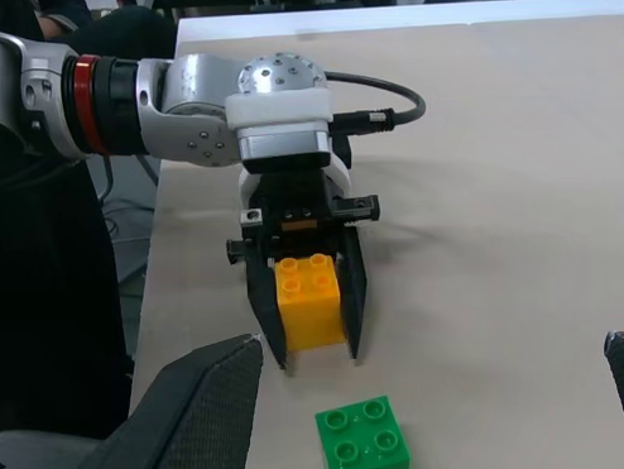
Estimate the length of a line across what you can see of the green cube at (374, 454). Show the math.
True span: about 3.0 cm
Endpoints: (325, 467), (406, 447)
Span in pixels = sqrt((406 - 325)^2 + (467 - 447)^2) = 83 px
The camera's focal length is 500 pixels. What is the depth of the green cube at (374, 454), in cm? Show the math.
Depth = focal length * true span / span in pixels = 500 * 3.0 / 83 = 18.1 cm
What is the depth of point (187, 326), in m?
0.277
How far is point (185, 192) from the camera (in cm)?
37.5
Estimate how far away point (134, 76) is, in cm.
29.2
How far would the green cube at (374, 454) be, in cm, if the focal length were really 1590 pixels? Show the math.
Depth = focal length * true span / span in pixels = 1590 * 3.0 / 83 = 57.5 cm
